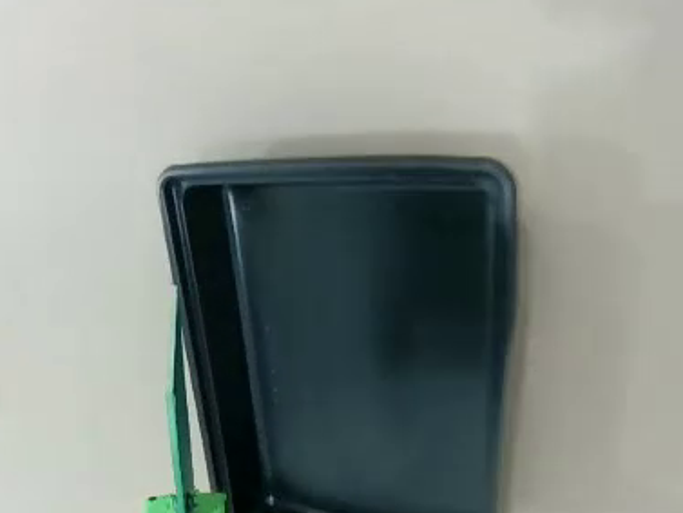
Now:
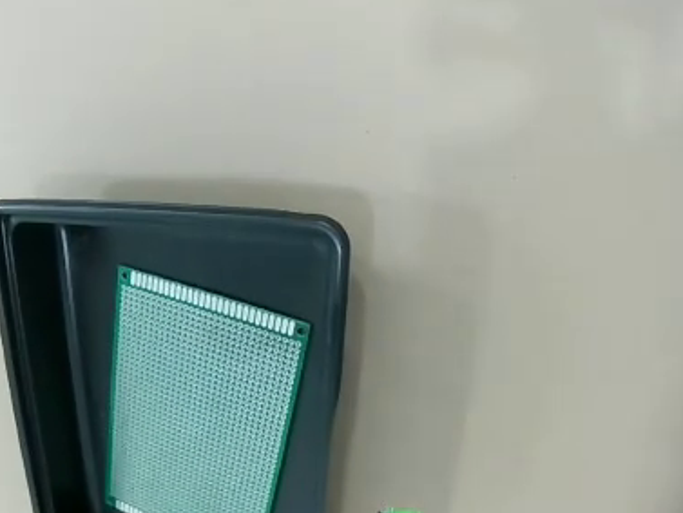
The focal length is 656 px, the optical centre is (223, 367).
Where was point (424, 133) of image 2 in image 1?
[562, 72]
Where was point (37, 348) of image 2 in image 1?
[208, 310]
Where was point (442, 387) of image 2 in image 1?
[602, 316]
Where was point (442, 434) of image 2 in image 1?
[605, 363]
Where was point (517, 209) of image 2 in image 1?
[655, 137]
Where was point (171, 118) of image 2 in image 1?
[322, 80]
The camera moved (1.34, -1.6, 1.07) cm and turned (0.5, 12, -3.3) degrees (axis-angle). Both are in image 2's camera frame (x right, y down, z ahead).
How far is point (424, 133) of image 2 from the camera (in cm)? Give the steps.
Same point in image 1: (562, 72)
Lens distortion: too large to triangulate
Depth by eye: about 18.5 cm
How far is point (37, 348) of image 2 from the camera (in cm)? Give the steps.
Same point in image 1: (208, 310)
Lens distortion: small
Corrected for the turn = (208, 310) rotated by (-0.5, -12, 3.3) degrees = (71, 310)
Disparity in y = 310 - 348 = -38 px
Pixels from centre = 310 - 367 = -57 px
Depth = (focal length * move down - pixels from centre * move ahead) / disparity = (656 * (-1.6) - (-57) * 1.07) / (-38) = (-1049.6 - (-60.99)) / (-38) = -988.61 / (-38) = 26.0 cm
